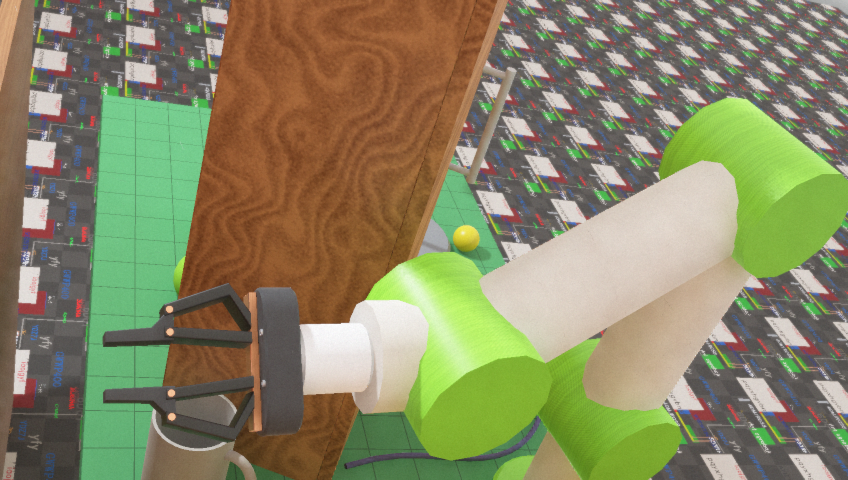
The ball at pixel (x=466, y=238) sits 137 cm from the camera.
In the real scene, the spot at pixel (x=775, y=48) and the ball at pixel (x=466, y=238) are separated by 453 cm, point to point.
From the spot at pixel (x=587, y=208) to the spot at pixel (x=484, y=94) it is 76 cm.
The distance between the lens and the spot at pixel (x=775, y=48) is 532 cm.
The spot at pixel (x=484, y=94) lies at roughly 365 cm from the camera.
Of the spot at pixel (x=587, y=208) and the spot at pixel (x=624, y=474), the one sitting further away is the spot at pixel (x=587, y=208).
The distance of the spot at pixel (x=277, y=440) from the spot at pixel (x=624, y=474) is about 35 cm.
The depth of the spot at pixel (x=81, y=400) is 188 cm.
